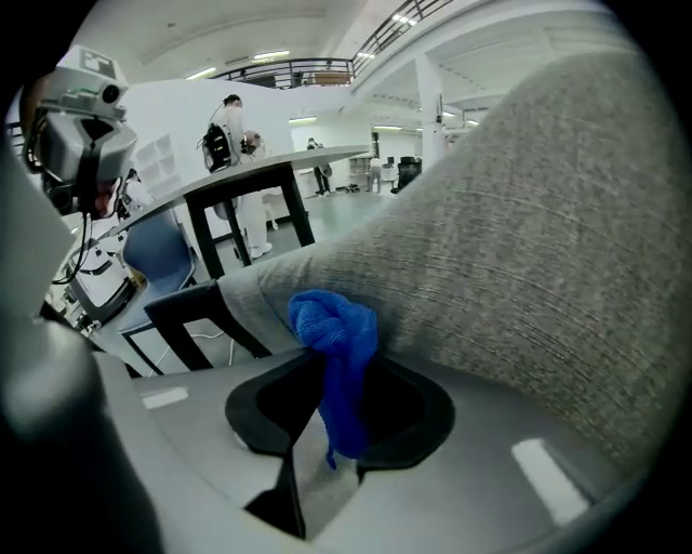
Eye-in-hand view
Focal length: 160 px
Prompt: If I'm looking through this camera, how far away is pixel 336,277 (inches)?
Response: 3.8 in

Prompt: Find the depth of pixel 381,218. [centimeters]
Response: 8.4 cm

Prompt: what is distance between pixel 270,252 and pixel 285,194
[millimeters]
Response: 1482 mm

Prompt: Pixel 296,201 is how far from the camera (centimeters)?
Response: 46.6 cm

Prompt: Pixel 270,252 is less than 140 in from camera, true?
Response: Yes

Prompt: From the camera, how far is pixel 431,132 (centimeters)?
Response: 164.2 cm

